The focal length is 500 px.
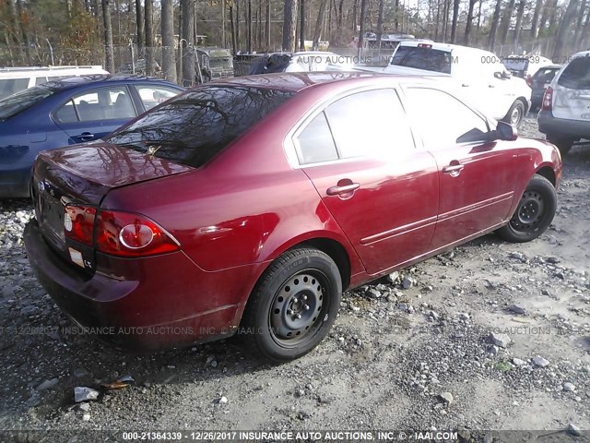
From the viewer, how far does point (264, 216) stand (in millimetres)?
2703

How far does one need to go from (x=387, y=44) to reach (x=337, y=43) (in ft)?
28.8

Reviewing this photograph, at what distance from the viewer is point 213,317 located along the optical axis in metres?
2.66

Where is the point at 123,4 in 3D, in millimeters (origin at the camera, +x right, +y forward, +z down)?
(-14040, 40969, -17729)

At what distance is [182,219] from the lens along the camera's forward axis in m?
2.44

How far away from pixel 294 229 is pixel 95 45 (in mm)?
21106

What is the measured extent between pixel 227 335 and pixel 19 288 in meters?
2.13

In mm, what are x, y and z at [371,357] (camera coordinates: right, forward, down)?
(483, 3188, 864)

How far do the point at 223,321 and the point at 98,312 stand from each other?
641mm

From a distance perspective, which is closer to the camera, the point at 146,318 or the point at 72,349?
the point at 146,318

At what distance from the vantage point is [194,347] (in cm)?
323

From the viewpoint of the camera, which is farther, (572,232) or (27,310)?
(572,232)

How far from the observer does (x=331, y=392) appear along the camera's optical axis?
2854 mm

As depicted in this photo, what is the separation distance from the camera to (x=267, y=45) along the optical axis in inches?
1764

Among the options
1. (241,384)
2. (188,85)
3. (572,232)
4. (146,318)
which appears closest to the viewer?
(146,318)

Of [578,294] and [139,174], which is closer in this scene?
[139,174]

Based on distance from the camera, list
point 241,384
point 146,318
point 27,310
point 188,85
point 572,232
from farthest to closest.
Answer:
point 188,85 > point 572,232 > point 27,310 > point 241,384 > point 146,318

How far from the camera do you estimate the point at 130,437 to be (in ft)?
8.18

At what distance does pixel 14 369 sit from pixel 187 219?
154cm

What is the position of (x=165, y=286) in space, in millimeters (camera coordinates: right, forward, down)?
(-628, 2434, 315)

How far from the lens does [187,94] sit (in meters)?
3.70

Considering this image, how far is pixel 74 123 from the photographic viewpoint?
590 cm

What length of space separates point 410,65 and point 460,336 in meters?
9.33
